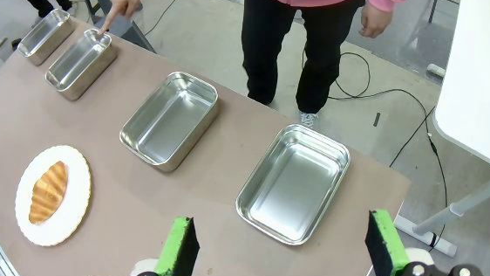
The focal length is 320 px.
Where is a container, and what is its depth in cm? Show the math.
Pixel: (287, 194)
Opposite edges: (264, 232), (322, 136)
Span in the image = √((322 - 264)² + (232 - 136)²) = 112 px
Physical span ≈ 19.0 cm
Distance from the camera = focal length · physical span / span in the image = 320 · 19.0 / 112 = 54.3 cm
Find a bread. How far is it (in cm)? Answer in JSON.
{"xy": [49, 189], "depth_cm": 52.1}
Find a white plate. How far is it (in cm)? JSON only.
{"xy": [47, 233], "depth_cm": 50.6}
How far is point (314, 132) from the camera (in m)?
0.539
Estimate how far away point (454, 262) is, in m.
1.212
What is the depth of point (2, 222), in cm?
53.2
